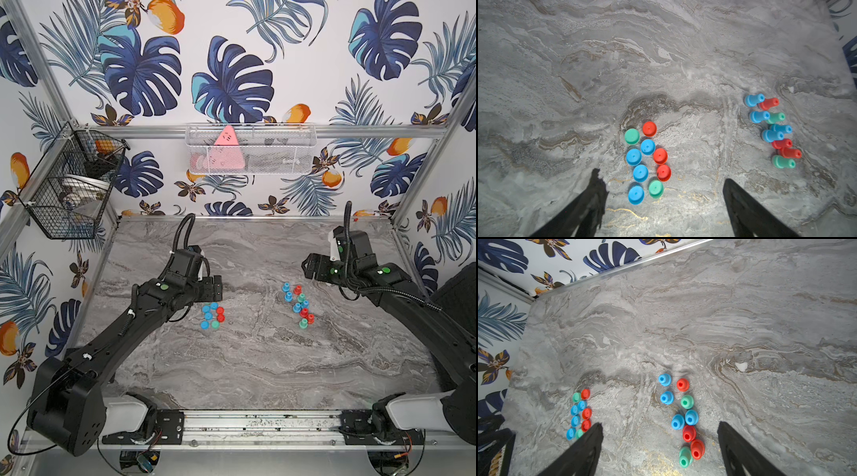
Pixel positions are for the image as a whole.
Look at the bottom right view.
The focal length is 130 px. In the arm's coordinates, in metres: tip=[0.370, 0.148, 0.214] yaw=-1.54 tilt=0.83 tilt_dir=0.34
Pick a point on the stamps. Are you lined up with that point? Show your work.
Stamps: pixel (678, 421)
Where the gripper would land if lowered straight down: (691, 412)
Offset right in the picture ≈ -0.025 m
Offset up in the picture ≈ -0.014 m
Picture right, in the arm's axes = (cos(yaw), sin(yaw)) = (cos(-1.54), sin(-1.54)) = (0.031, -1.000)
Picture up, in the arm's axes = (-sin(yaw), cos(yaw)) = (1.000, 0.031)
Move = offset right * picture right + offset up * picture up = -0.025 * (0.031, -1.000) + (-0.014) * (1.000, 0.031) = (-0.015, 0.025) m
Target = tip + move = (0.370, 0.148) + (-0.015, 0.025) = (0.355, 0.173) m
Length of the move = sqrt((-0.015)^2 + 0.025^2) = 0.029 m
Lined up (within 0.02 m)? 0.029 >= 0.02, so no
